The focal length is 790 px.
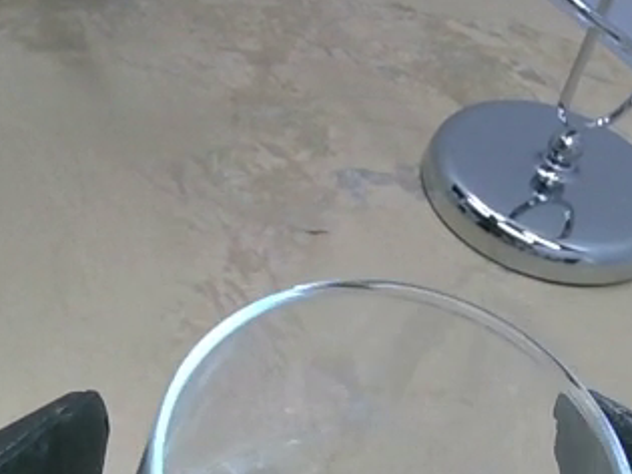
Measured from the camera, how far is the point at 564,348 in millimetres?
385

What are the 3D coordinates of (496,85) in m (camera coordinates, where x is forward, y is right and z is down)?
(0.555, 0.125, -0.104)

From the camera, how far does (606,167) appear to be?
46.5cm

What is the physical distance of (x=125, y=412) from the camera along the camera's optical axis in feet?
1.050

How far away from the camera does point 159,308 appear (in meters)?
0.363

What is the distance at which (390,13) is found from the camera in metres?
0.607

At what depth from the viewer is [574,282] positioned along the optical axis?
0.416 meters

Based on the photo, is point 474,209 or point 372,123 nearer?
point 474,209

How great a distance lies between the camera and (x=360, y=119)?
499mm

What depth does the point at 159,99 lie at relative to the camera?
0.479 m

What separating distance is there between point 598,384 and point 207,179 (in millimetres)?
228

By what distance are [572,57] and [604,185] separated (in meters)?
0.188

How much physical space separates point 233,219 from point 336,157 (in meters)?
0.084

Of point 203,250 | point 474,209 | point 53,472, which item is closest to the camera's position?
point 53,472

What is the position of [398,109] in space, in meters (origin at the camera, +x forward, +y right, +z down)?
(0.513, 0.053, -0.080)

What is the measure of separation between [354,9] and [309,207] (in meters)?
0.232

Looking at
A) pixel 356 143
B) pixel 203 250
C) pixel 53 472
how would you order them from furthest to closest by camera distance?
pixel 356 143
pixel 203 250
pixel 53 472

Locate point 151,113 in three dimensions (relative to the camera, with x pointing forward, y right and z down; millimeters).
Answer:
(469, -95, -71)

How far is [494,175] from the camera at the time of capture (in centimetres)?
44.2

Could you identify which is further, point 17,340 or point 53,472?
point 17,340

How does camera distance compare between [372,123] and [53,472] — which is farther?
[372,123]

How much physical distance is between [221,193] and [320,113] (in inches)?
3.96

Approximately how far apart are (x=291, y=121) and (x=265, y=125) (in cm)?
1.7
